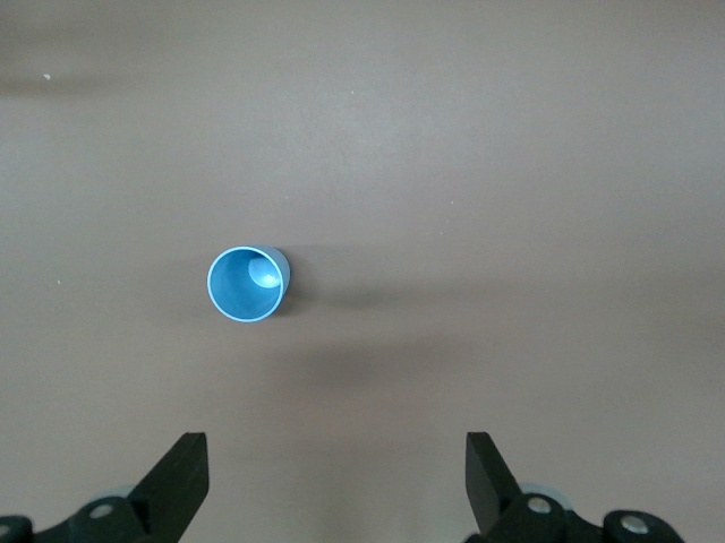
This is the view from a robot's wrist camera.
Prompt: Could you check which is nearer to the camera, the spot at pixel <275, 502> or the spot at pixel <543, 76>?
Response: The spot at pixel <543, 76>

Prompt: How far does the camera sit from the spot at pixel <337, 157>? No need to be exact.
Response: About 21 inches

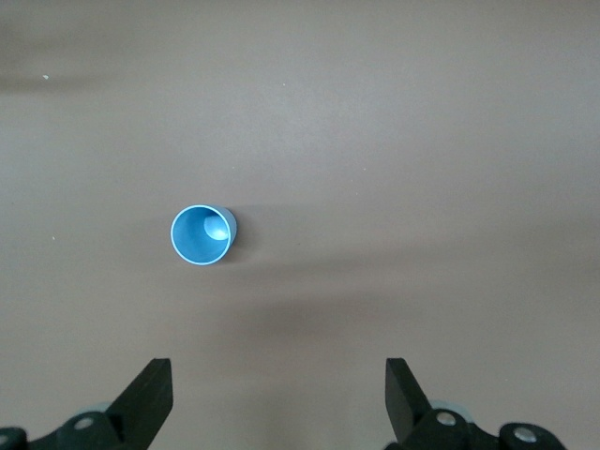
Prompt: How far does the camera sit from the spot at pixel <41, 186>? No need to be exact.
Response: About 22 inches

